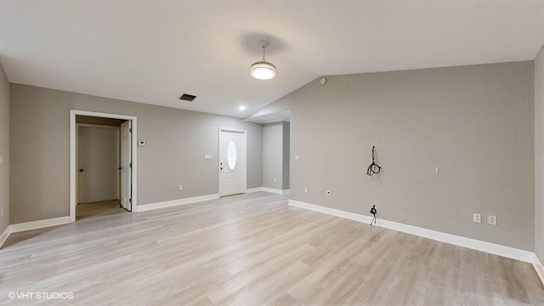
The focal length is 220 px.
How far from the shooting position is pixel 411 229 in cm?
366

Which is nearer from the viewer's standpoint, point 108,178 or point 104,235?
point 104,235

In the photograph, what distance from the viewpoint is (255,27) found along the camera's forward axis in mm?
2850

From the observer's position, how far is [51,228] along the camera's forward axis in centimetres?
382

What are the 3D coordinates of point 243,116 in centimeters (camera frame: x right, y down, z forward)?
(-86, -112, 671)

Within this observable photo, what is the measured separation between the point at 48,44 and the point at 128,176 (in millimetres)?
2929

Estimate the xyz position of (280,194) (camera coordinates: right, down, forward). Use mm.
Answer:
(284, 1310, 7035)

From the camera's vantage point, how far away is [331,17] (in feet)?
8.16

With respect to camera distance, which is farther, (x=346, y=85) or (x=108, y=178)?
(x=108, y=178)

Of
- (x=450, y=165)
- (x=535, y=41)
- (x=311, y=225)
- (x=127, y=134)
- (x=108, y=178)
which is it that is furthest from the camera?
(x=108, y=178)

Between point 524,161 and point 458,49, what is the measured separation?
165 centimetres

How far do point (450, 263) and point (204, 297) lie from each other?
9.39 feet

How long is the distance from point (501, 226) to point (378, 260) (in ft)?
5.84

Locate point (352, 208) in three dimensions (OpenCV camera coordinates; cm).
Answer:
(160, 111, 440)

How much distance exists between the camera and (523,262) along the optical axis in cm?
274

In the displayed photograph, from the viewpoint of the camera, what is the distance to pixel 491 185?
302cm

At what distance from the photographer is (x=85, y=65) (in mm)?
3373

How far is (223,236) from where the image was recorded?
343cm

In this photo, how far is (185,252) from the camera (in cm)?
288

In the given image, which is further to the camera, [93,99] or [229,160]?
[229,160]

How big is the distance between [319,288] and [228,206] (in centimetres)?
352

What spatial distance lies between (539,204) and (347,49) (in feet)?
9.84

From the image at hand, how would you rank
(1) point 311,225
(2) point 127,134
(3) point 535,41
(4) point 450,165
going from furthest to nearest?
(2) point 127,134 > (1) point 311,225 > (4) point 450,165 > (3) point 535,41
